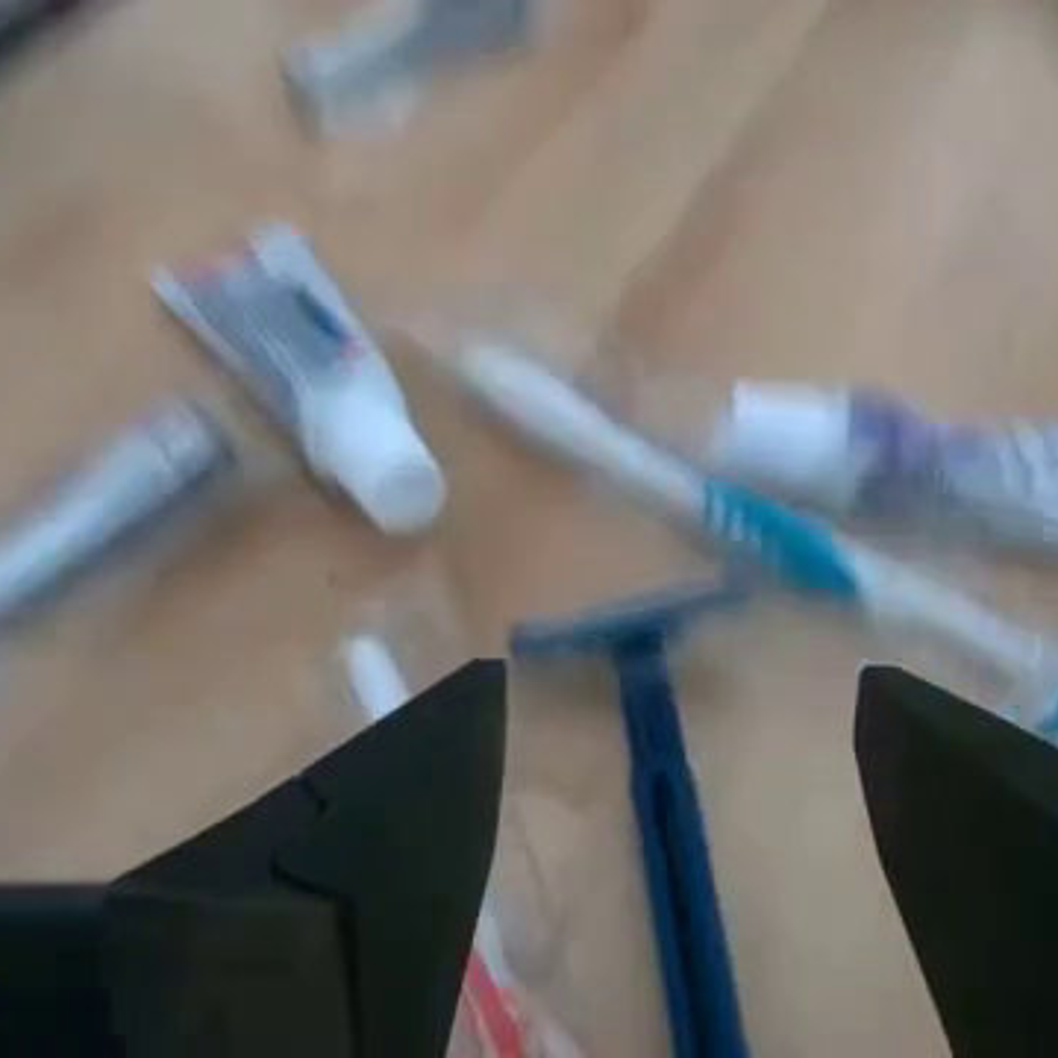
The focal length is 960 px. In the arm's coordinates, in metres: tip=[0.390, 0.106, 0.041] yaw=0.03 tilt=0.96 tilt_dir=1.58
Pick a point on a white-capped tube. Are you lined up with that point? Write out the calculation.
White-capped tube: at (315, 371)
Going straight down, the gripper lands at: (672, 826)
Gap right in the image ~ -0.065 m
Gap up in the image ~ 0.078 m
Image right, in the arm's axes = (cos(yaw), sin(yaw)) = (cos(0.03), sin(0.03)) = (1.000, 0.030)
Image up, in the arm's axes = (-sin(yaw), cos(yaw)) = (-0.030, 1.000)
Move = gap right * image right + gap up * image up = -0.065 * (1.000, 0.030) + 0.078 * (-0.030, 1.000) = (-0.067, 0.076) m
Target = tip + move = (0.390, 0.106) + (-0.067, 0.076) = (0.323, 0.182) m
Length of the move = sqrt((-0.067)**2 + 0.076**2) = 0.101 m
Lined up (within 0.02 m)? 0.101 >= 0.02, so no
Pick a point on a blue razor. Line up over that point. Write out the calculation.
Blue razor: at (659, 756)
Going straight down, the gripper lands at: (672, 826)
Gap right in the image ~ -0.002 m
Gap up in the image ~ 0.012 m
Image right, in the arm's axes = (cos(yaw), sin(yaw)) = (cos(0.03), sin(0.03)) = (1.000, 0.030)
Image up, in the arm's axes = (-sin(yaw), cos(yaw)) = (-0.030, 1.000)
Move = gap right * image right + gap up * image up = -0.002 * (1.000, 0.030) + 0.012 * (-0.030, 1.000) = (-0.002, 0.012) m
Target = tip + move = (0.390, 0.106) + (-0.002, 0.012) = (0.388, 0.118) m
Length of the move = sqrt((-0.002)**2 + 0.012**2) = 0.012 m
Lined up before the move (within 0.02 m)? 0.012 < 0.02, so yes
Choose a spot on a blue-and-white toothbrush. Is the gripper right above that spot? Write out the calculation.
Blue-and-white toothbrush: at (859, 574)
Going straight down, the gripper lands at: (672, 826)
Gap right in the image ~ 0.035 m
Gap up in the image ~ 0.045 m
Image right, in the arm's axes = (cos(yaw), sin(yaw)) = (cos(0.03), sin(0.03)) = (1.000, 0.030)
Image up, in the arm's axes = (-sin(yaw), cos(yaw)) = (-0.030, 1.000)
Move = gap right * image right + gap up * image up = 0.035 * (1.000, 0.030) + 0.045 * (-0.030, 1.000) = (0.034, 0.046) m
Target = tip + move = (0.390, 0.106) + (0.034, 0.046) = (0.424, 0.152) m
Length of the move = sqrt(0.034**2 + 0.046**2) = 0.057 m
Lined up (within 0.02 m)? 0.057 >= 0.02, so no
